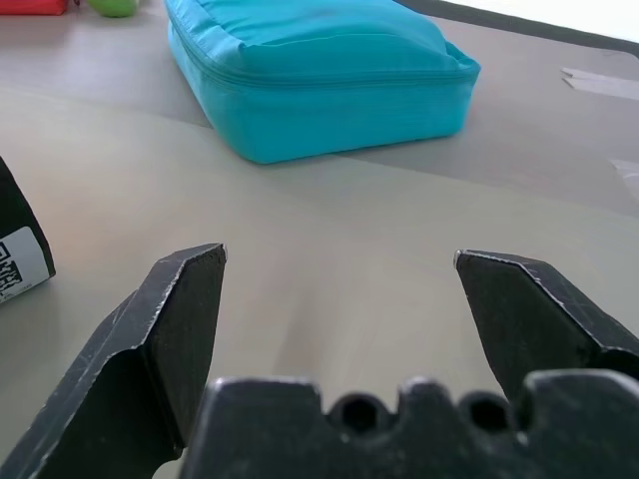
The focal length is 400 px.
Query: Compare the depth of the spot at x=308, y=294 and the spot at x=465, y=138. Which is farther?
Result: The spot at x=465, y=138
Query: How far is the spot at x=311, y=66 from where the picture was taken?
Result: 198 mm
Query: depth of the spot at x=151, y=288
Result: 68 mm
